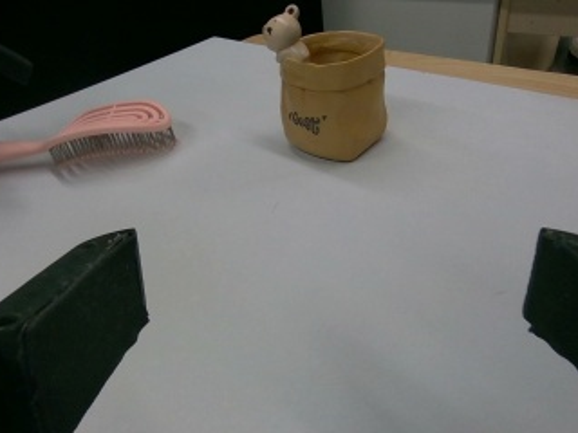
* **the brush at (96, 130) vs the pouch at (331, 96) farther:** The brush.
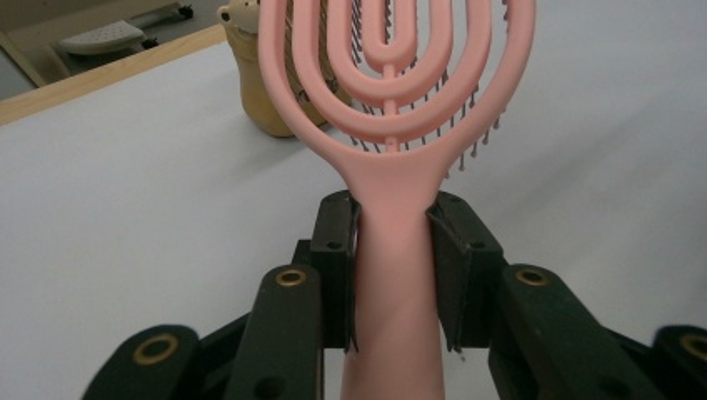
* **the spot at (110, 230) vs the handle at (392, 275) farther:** The spot at (110, 230).
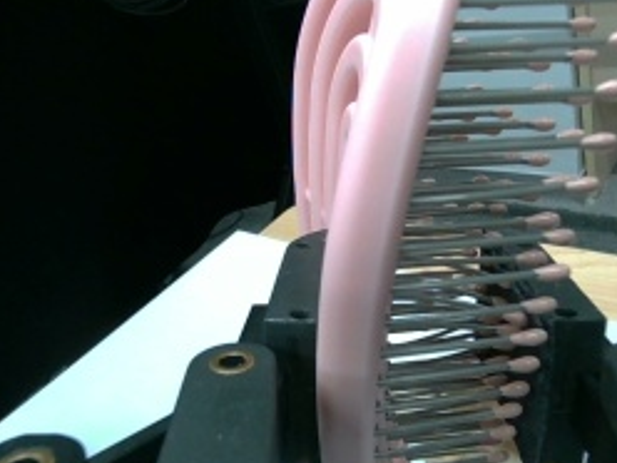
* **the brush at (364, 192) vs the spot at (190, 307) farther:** The spot at (190, 307).
